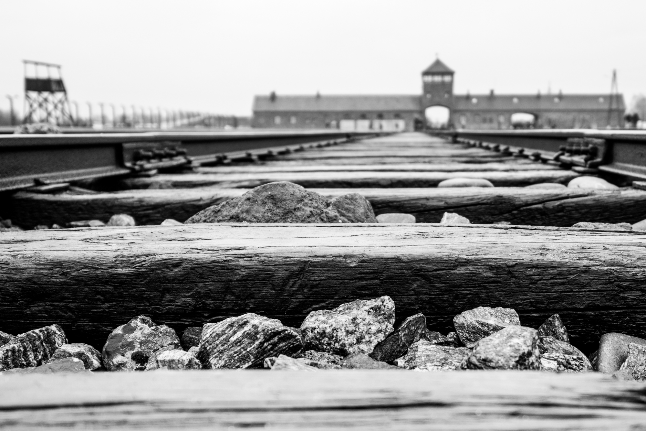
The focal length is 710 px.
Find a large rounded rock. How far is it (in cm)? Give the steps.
Location: (272, 207)
Endpoints: (184, 222), (343, 217)
Size in pixels = sqrt((343 - 184)^2 + (222 - 217)^2) = 159 px
Actual size: about 34.2 cm
Depth = focal length * actual size / size in pixels = 710 * 34.2 / 159 = 152.7 cm
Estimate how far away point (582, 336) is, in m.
1.135
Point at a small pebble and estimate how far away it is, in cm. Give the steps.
Location: (603, 226)
Endpoints: (572, 224), (631, 227)
Size in pixels = sqrt((631 - 572)^2 + (227 - 224)^2) = 59 px
Actual size: about 12.1 cm
Depth = focal length * actual size / size in pixels = 710 * 12.1 / 59 = 145.6 cm
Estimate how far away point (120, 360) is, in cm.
111.3
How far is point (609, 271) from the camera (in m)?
1.133
